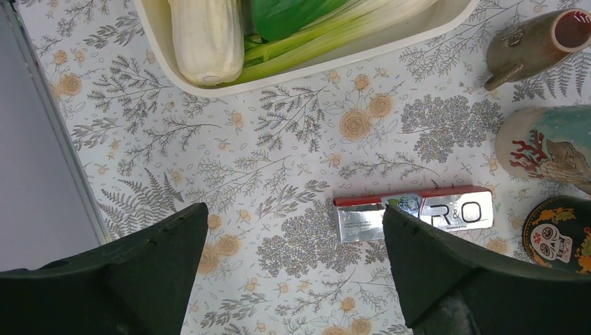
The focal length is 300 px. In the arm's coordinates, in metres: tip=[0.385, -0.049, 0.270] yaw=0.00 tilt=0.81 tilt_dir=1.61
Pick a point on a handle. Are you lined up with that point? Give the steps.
Handle: pixel (495, 82)
Going straight down, the gripper lands at: (302, 172)
Gap right in the image ≈ 0.228 m
Gap up in the image ≈ 0.111 m
Image right, in the arm's axes = (cos(yaw), sin(yaw)) = (cos(0.00), sin(0.00)) = (1.000, 0.000)
Image up, in the arm's axes = (-sin(yaw), cos(yaw)) = (0.000, 1.000)
Move = gap right × image right + gap up × image up = 0.228 × (1.000, 0.000) + 0.111 × (0.000, 1.000) = (0.228, 0.111) m
New position = tip + move = (0.385, -0.049) + (0.228, 0.111) = (0.613, 0.062) m
Length of the move = √(0.228² + 0.111²) = 0.254 m
Lined up (within 0.02 m)? 0.254 ≥ 0.02, so no
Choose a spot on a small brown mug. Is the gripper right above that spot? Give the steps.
Small brown mug: pixel (534, 45)
Going straight down, the gripper lands at: (302, 172)
Gap right in the image ≈ 0.243 m
Gap up in the image ≈ 0.140 m
Image right, in the arm's axes = (cos(yaw), sin(yaw)) = (cos(0.00), sin(0.00)) = (1.000, 0.000)
Image up, in the arm's axes = (-sin(yaw), cos(yaw)) = (0.000, 1.000)
Move = gap right × image right + gap up × image up = 0.243 × (1.000, 0.000) + 0.140 × (0.000, 1.000) = (0.243, 0.140) m
New position = tip + move = (0.385, -0.049) + (0.243, 0.140) = (0.628, 0.091) m
Length of the move = √(0.243² + 0.140²) = 0.280 m
Lined up (within 0.02 m)? 0.280 ≥ 0.02, so no
